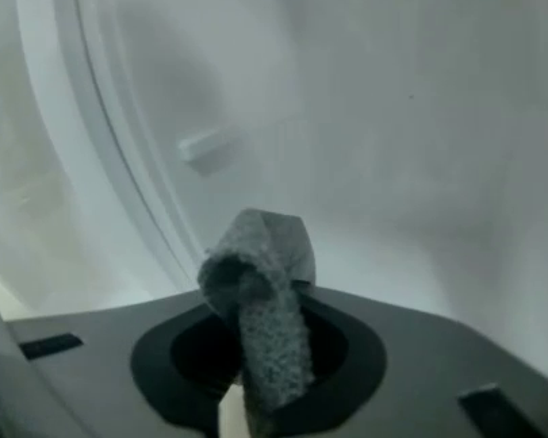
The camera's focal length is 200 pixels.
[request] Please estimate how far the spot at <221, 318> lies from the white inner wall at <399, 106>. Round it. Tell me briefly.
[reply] My estimate is 17 centimeters.
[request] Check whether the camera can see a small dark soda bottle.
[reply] no
